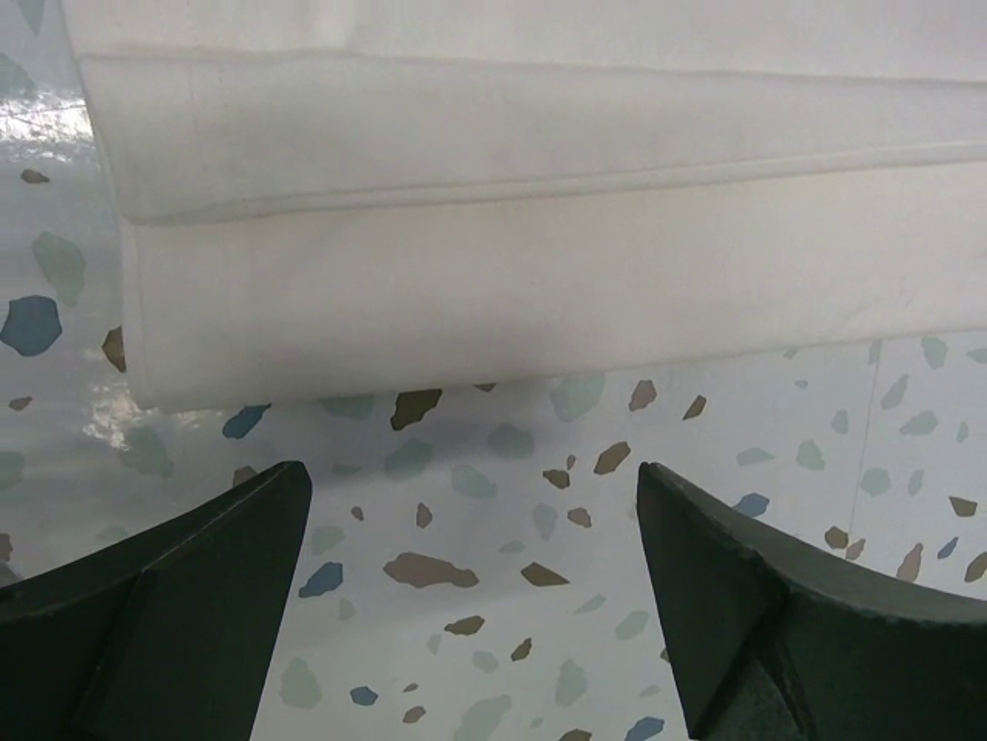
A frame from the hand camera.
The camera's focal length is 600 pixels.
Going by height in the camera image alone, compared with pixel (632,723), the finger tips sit higher.
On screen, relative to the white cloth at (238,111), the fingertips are lower.
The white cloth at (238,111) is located 0.102 m from the end effector's fingertips.
